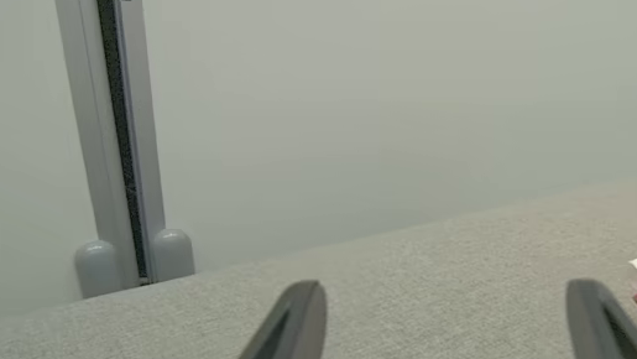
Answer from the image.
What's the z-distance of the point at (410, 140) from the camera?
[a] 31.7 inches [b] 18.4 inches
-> [a] 31.7 inches
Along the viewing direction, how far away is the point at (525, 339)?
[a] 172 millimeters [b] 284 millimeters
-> [b] 284 millimeters
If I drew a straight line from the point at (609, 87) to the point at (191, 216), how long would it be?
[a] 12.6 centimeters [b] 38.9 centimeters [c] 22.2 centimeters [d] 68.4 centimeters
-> [d] 68.4 centimeters
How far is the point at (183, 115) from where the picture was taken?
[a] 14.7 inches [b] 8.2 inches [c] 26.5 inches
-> [c] 26.5 inches
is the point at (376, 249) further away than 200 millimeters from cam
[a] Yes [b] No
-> [a] Yes
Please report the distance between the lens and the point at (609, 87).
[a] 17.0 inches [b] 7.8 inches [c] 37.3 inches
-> [c] 37.3 inches
